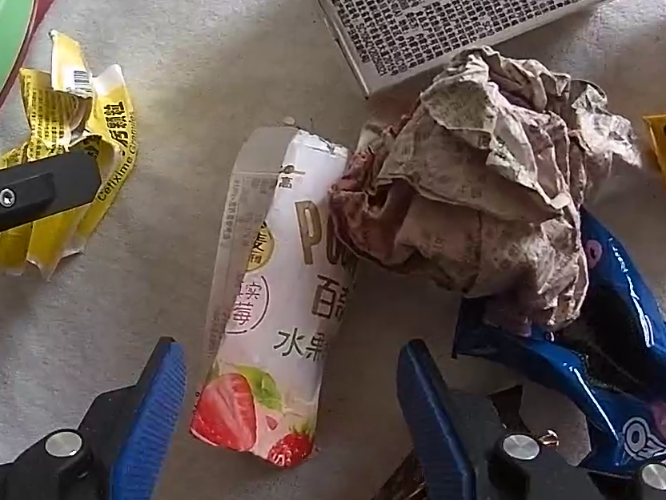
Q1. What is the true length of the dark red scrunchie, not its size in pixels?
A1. not in frame

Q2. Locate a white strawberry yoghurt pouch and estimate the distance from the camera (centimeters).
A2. (280,300), 12.1cm

